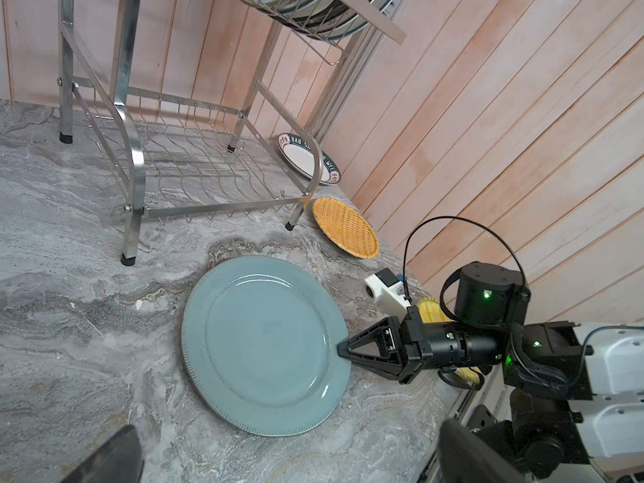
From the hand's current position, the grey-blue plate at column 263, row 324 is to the left.
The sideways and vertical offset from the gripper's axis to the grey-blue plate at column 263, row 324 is 36 mm left and 163 mm down.
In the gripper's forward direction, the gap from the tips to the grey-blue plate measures 266 mm.
